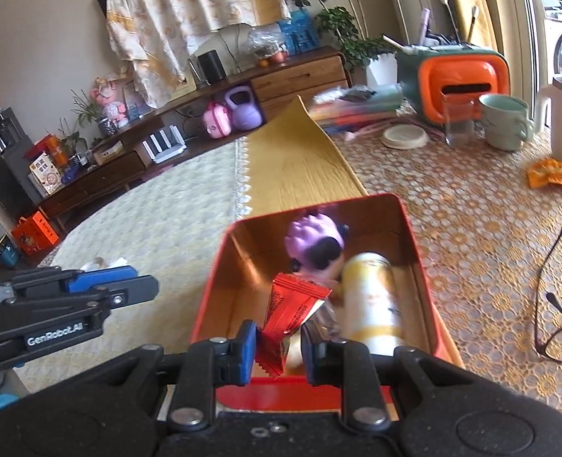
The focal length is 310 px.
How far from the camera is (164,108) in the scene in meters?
1.77

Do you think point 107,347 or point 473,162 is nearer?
point 107,347

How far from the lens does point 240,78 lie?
1.65 m

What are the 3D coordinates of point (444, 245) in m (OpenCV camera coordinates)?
(0.176, 0.015, 0.302)

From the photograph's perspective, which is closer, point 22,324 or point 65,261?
point 22,324

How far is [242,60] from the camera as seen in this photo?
1.80m

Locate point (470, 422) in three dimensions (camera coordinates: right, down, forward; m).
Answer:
(0.039, 0.038, 0.045)

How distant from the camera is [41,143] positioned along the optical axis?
1935 mm

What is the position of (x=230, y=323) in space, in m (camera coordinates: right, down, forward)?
(-0.050, 0.093, 0.291)

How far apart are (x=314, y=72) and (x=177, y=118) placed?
992 mm

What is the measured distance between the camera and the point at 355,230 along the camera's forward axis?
32.6 centimetres

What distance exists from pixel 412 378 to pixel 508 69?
0.56 metres

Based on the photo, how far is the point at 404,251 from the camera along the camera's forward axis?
297 millimetres

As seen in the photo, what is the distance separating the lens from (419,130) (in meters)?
0.49

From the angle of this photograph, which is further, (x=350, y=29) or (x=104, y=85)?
(x=104, y=85)

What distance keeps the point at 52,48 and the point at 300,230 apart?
8.360 ft

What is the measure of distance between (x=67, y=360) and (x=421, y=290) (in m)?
0.46

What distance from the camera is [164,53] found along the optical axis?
5.251ft

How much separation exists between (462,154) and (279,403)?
0.44 meters

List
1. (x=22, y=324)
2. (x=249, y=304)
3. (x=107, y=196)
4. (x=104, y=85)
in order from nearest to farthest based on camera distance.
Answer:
(x=22, y=324) → (x=249, y=304) → (x=104, y=85) → (x=107, y=196)

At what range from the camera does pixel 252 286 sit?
0.34 m

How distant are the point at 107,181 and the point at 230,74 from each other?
1.11 metres

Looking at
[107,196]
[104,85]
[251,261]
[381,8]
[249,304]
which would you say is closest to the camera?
[249,304]
